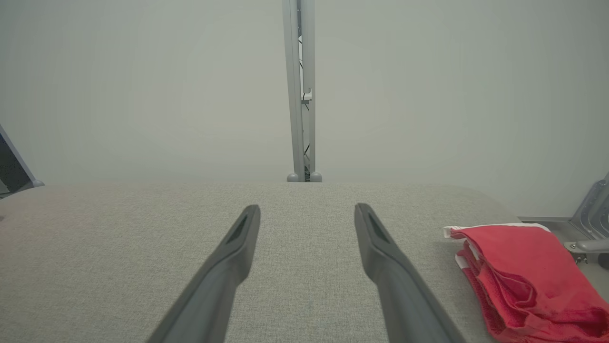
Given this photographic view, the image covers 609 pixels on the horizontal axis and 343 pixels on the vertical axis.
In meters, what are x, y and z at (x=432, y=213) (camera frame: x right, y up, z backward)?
(0.207, -0.036, -0.376)

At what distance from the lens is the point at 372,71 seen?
618mm

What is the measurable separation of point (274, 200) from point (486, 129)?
66.9 cm

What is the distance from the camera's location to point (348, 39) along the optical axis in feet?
1.917

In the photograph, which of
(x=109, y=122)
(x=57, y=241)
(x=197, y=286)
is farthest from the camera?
(x=109, y=122)

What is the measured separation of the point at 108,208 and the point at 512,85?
976 mm

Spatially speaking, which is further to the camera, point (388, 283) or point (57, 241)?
point (57, 241)

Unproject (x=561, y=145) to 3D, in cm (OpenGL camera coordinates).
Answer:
(78.1, 13.9, -67.2)

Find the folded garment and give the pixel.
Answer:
[528,271]

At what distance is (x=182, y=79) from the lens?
654 millimetres

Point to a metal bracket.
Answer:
[590,229]

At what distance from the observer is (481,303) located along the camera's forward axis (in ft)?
0.754

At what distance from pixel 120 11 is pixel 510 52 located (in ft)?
3.271

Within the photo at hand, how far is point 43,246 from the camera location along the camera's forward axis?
32.4cm

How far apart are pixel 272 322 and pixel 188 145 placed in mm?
687

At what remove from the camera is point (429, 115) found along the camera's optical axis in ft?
2.174

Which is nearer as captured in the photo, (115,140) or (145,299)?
(145,299)

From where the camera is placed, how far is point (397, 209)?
1.257 feet

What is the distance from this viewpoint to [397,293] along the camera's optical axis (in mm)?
67
